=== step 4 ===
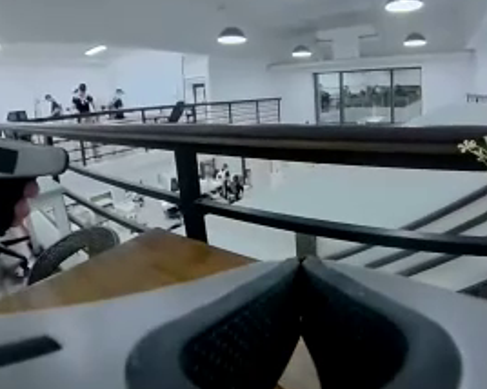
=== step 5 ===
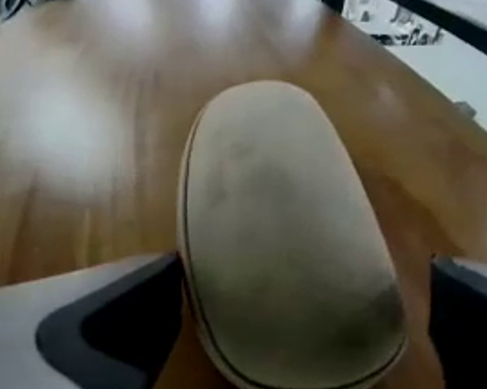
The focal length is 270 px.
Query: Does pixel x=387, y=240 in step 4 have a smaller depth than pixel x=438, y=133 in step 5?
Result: no
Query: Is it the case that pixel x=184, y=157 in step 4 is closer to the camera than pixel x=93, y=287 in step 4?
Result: no
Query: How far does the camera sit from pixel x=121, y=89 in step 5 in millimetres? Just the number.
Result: 230
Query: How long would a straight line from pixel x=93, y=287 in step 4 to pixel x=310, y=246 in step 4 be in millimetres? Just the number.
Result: 1911
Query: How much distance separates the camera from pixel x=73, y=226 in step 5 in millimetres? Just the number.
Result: 148
